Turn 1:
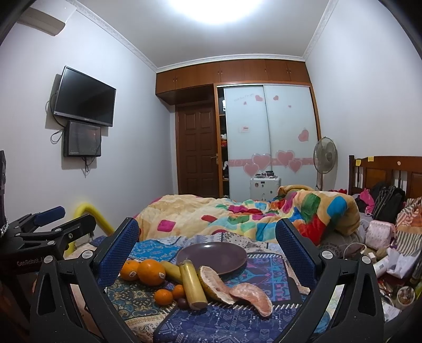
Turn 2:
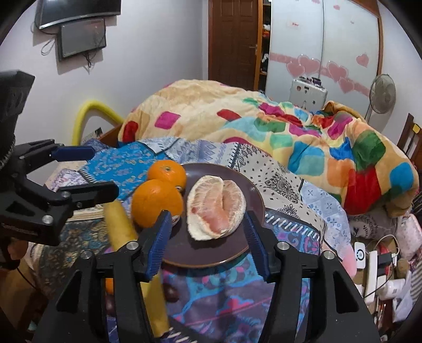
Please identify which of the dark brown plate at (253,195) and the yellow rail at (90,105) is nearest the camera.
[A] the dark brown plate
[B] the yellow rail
[A] the dark brown plate
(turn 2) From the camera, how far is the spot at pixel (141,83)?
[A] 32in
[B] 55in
[B] 55in
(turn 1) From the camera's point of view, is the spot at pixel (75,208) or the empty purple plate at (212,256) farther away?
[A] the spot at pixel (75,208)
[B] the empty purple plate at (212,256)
[A] the spot at pixel (75,208)
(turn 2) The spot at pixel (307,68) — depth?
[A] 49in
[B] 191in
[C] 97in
[A] 49in
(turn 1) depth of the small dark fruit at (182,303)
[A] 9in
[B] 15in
[A] 9in
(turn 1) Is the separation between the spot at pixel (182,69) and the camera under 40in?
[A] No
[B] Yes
[A] No
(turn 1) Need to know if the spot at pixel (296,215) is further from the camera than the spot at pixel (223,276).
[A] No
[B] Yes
[B] Yes
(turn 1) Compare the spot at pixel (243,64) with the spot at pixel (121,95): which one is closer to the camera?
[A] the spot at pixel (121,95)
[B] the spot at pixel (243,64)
[A] the spot at pixel (121,95)
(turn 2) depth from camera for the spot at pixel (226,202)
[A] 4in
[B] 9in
[B] 9in
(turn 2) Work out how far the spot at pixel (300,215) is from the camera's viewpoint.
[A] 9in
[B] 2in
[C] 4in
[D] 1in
[A] 9in
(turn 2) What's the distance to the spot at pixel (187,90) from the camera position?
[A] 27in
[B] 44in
[A] 27in
